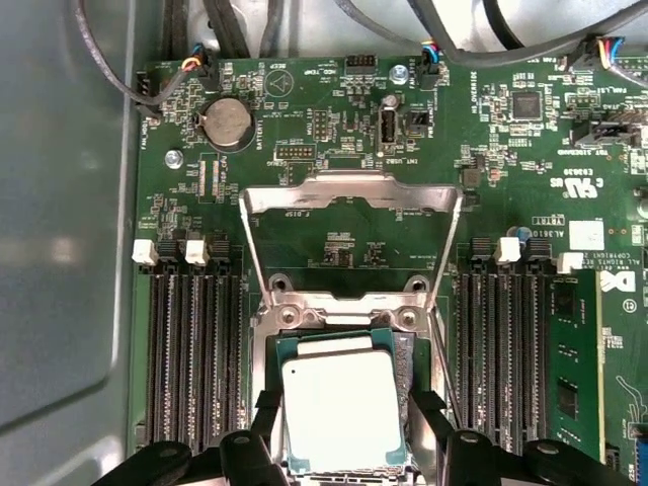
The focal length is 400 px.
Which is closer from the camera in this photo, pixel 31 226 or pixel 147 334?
pixel 31 226

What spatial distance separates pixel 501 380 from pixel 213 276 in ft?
0.394

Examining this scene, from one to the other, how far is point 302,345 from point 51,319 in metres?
0.084

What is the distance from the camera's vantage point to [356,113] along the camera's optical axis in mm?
167

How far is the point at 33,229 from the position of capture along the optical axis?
0.119 meters

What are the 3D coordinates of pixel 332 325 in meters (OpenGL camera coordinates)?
(0.003, -0.031, -0.160)

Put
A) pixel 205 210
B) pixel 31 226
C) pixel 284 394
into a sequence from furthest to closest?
pixel 205 210 > pixel 284 394 > pixel 31 226

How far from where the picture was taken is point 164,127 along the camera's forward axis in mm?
171

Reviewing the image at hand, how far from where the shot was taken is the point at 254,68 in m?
0.171

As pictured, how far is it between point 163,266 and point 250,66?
0.302 ft

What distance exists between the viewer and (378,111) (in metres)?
0.166

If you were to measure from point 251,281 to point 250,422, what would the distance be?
0.183ft

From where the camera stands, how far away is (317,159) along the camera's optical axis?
0.545 ft

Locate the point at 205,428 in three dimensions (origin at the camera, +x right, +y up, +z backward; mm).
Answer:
(-48, -73, -160)

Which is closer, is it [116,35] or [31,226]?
[31,226]

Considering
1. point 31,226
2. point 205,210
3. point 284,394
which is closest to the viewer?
point 31,226

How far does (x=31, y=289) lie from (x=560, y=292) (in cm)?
17.4

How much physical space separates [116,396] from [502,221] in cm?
17.0

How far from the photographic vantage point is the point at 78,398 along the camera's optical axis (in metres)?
0.138

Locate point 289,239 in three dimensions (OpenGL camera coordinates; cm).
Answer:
(-1.4, 0.4, -16.5)

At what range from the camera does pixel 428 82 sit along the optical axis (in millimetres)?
160

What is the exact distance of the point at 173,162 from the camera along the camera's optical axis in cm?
16.9

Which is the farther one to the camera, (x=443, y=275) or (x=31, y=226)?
(x=443, y=275)
